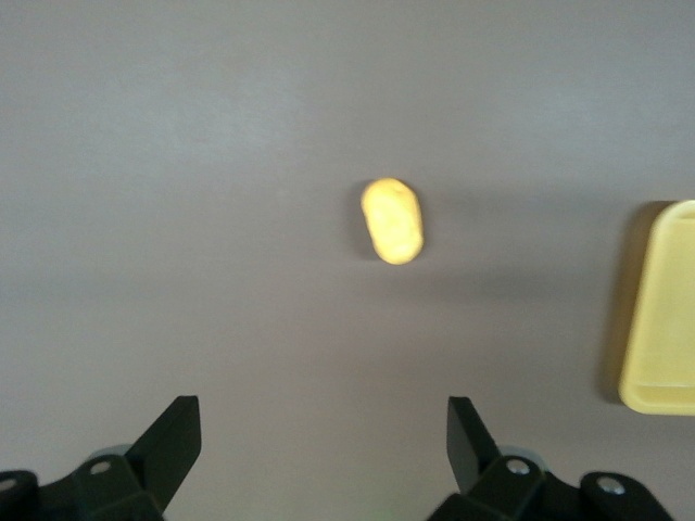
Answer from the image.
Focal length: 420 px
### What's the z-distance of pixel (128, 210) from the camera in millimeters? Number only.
500

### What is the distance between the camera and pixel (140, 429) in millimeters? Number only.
576

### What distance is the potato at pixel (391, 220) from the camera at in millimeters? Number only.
439

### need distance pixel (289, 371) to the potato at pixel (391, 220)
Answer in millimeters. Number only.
243

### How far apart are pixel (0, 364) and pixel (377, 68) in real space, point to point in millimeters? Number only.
615

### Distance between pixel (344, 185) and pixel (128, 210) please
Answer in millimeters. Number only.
261

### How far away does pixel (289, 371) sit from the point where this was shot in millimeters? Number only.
543

